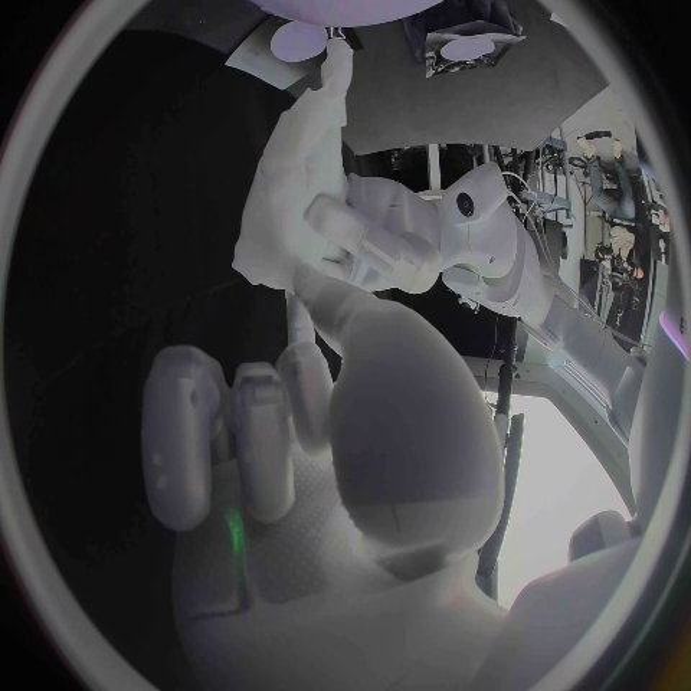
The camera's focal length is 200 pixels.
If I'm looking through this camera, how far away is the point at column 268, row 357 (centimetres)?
Around 74.9 cm.
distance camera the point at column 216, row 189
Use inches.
Around 17.3 in.
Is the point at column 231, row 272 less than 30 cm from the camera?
No.
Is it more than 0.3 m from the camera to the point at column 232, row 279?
Yes.
